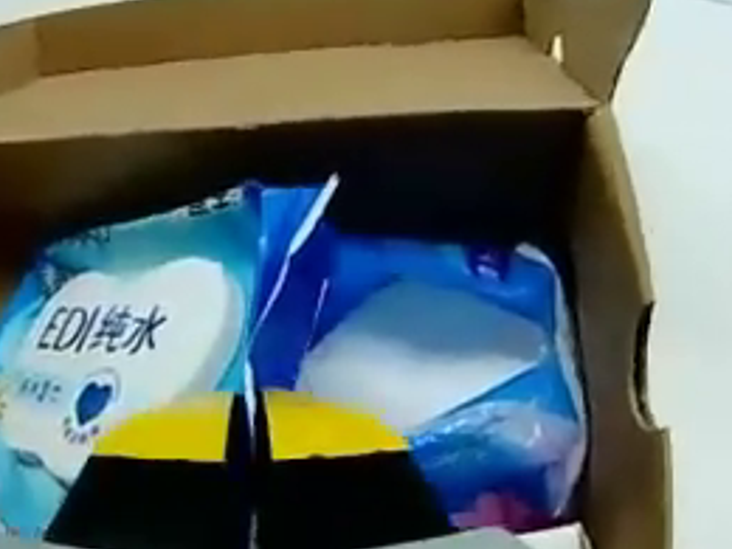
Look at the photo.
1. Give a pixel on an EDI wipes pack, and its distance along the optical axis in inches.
[99, 347], 7 inches
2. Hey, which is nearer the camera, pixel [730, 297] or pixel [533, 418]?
Pixel [533, 418]
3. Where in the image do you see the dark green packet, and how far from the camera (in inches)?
No dark green packet in view
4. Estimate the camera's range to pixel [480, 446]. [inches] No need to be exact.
6 inches
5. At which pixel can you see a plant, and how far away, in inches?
Plant not visible
